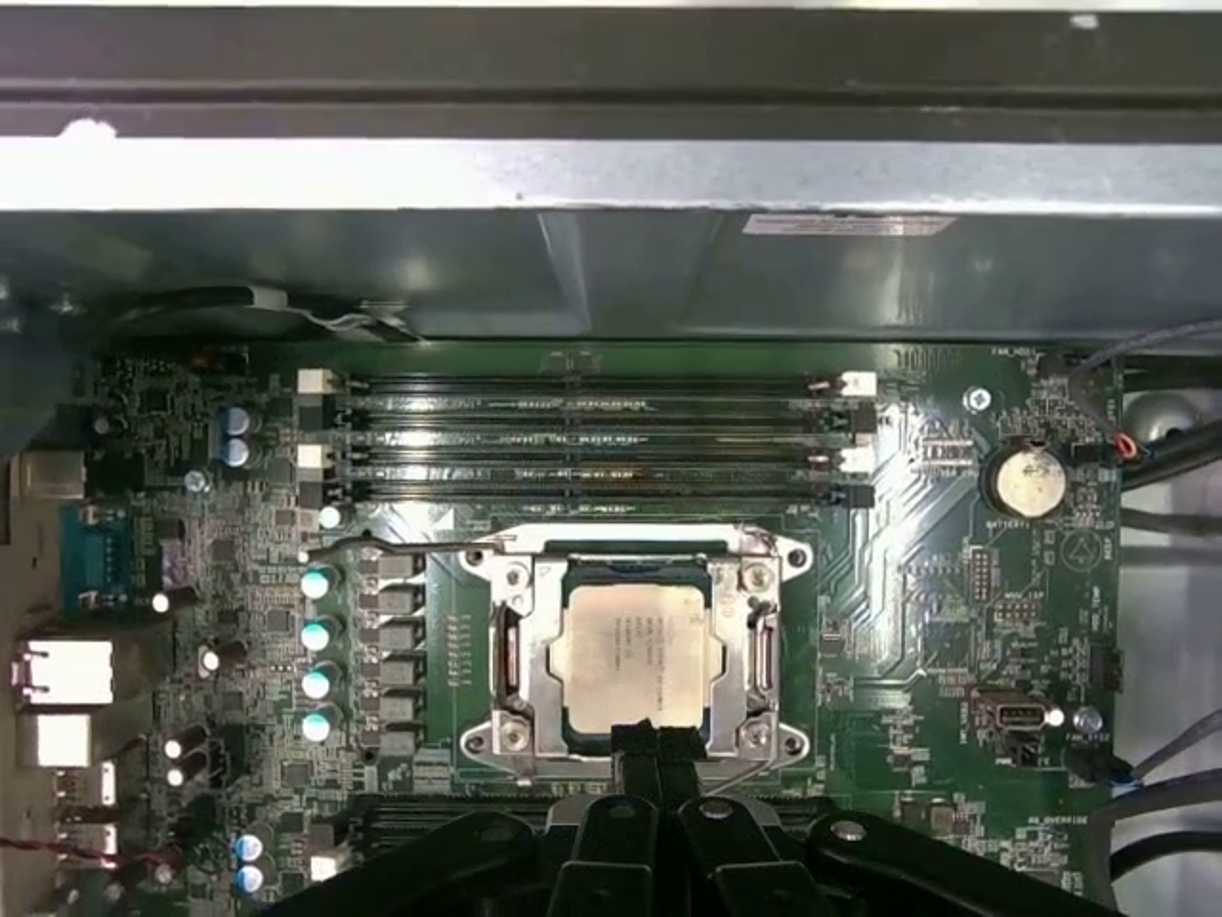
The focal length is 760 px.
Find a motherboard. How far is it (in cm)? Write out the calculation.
Position in the image: (379, 581)
Endpoints: (52, 628), (1114, 628)
Size in the image = 1114 - 52 = 1062 px
Physical size ~ 30.5 cm
Distance from the camera = focal length * physical size / size in the image = 760 * 30.5 / 1062 = 21.8 cm
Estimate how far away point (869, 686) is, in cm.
22.6
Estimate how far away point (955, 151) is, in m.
0.073
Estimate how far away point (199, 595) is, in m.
0.226
